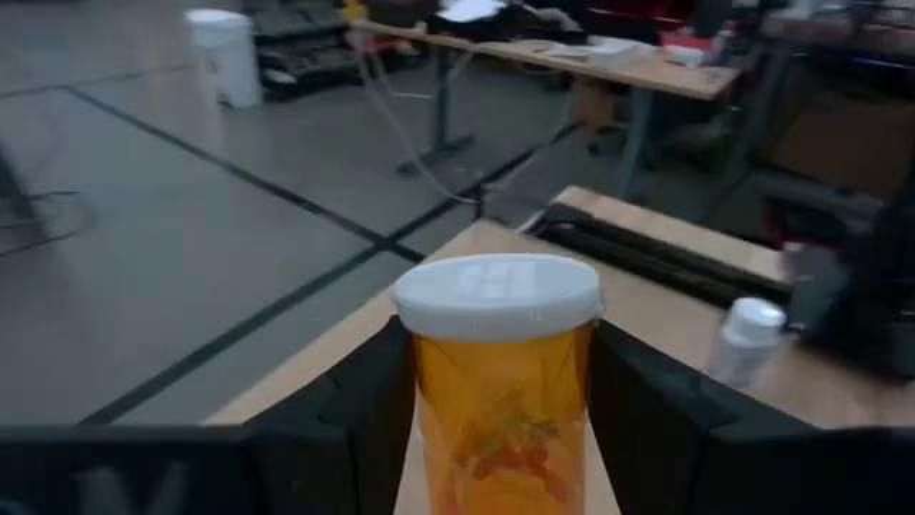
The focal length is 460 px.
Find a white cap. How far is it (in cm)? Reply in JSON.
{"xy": [488, 298], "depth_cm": 8.7}
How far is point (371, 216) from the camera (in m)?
2.187
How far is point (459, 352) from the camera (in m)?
0.086
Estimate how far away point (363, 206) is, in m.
2.258
